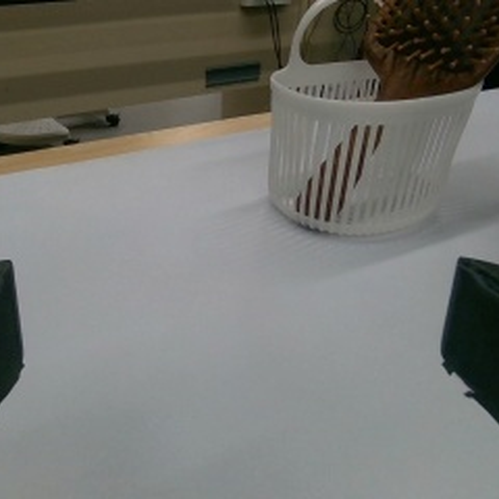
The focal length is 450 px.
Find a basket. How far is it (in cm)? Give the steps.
Pixel: (354, 156)
Edge pixels: (270, 88), (447, 176)
Apparent span = sqrt((447 - 270)^2 + (176 - 88)^2) = 198 px
Actual span: about 13.2 cm
Distance = focal length * actual span / apparent span = 450 * 13.2 / 198 = 30.0 cm
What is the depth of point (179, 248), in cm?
30.1
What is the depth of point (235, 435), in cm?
18.9
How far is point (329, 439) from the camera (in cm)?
18.6
